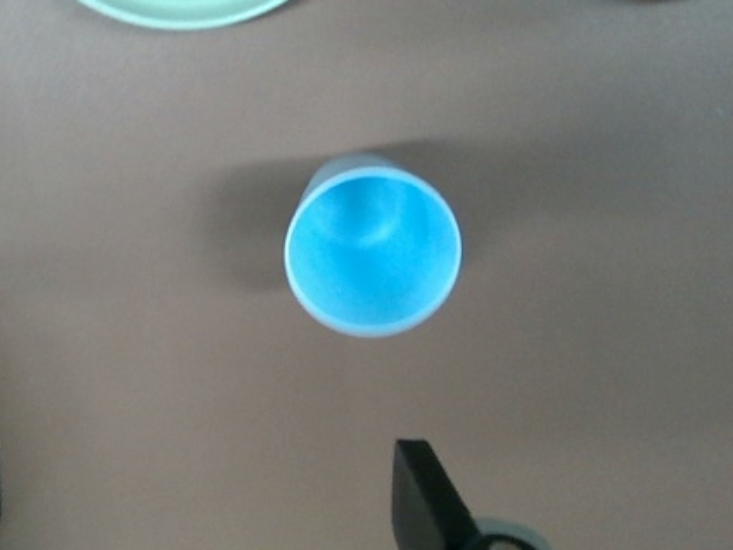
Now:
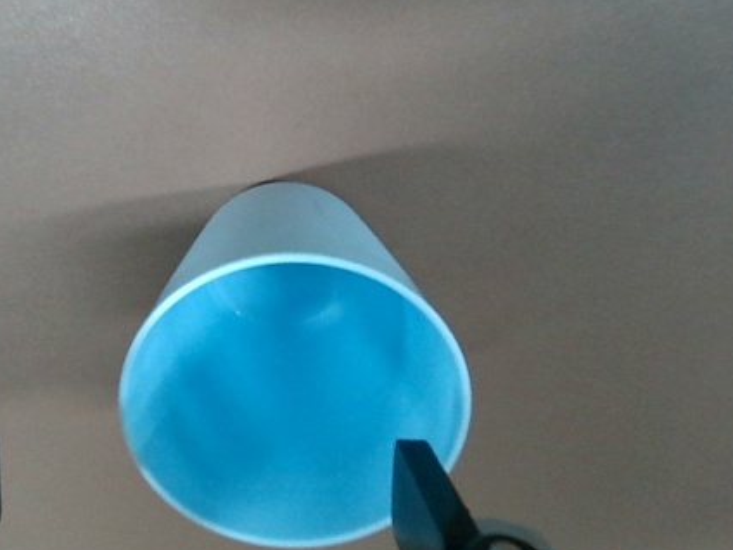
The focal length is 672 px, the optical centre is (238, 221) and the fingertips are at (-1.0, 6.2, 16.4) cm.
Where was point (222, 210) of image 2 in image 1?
[324, 166]
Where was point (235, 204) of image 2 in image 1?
[334, 162]
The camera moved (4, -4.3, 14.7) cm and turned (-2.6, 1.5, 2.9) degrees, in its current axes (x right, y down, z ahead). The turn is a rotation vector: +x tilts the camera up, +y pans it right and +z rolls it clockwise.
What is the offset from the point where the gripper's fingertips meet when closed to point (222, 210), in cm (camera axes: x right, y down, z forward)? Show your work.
In image 1: (324, 166)
Lens distortion: small
With the camera's turn undone = (324, 166) rotated by (2.6, -1.5, -2.9) degrees = (303, 132)
Parallax in x = 303 - 222 = 81 px
Pixels from centre = 303 - 238 = 65 px
Depth = (focal length * move right - pixels from centre * move ahead) / parallax = (672 * 4 - 65 * 14.7) / 81 = (2688 - 955.5) / 81 = 1732.5 / 81 = 21.4 cm
Right of the camera = (x - centre x) * depth / focal length = (222 - 238) * 21.4 / 672 = -0.5 cm
Down from the camera = (y - centre y) * depth / focal length = (210 - 221) * 21.4 / 672 = -0.4 cm
Offset = (right, down, depth) - fingertips = (-0.5, -0.4, 21.4) - (-1.0, 6.2, 16.4) = (0.5, -6.6, 5.0) cm
Between the fingers? no
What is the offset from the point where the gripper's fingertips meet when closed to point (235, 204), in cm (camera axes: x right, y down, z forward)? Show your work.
In image 1: (334, 162)
Lens distortion: small
With the camera's turn undone = (334, 162) rotated by (2.6, -1.5, -2.9) degrees = (313, 127)
Parallax in x = 313 - 235 = 78 px
Pixels from centre = 313 - 238 = 75 px
Depth = (focal length * move right - pixels from centre * move ahead) / parallax = (672 * 4 - 75 * 14.7) / 78 = (2688 - 1102.5) / 78 = 1585.5 / 78 = 20.3 cm
Right of the camera = (x - centre x) * depth / focal length = (235 - 238) * 20.3 / 672 = -0.1 cm
Down from the camera = (y - centre y) * depth / focal length = (204 - 221) * 20.3 / 672 = -0.5 cm
Offset = (right, down, depth) - fingertips = (-0.1, -0.5, 20.3) - (-1.0, 6.2, 16.4) = (0.9, -6.7, 3.9) cm
Between the fingers? no
